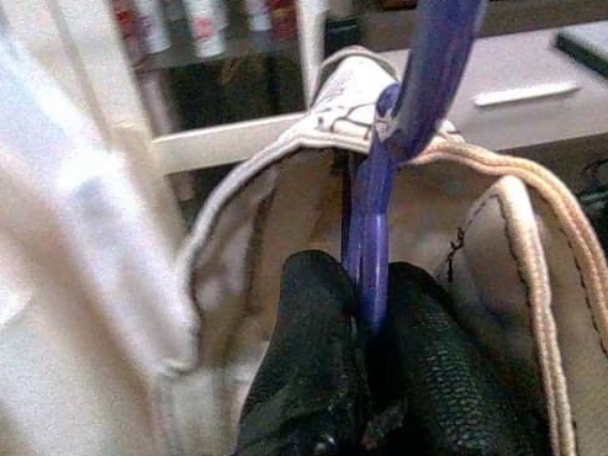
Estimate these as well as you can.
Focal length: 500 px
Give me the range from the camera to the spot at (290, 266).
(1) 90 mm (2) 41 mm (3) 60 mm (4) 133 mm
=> 1
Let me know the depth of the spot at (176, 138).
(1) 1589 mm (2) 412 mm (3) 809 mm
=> 3
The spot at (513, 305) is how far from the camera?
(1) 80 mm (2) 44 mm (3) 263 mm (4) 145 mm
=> 1
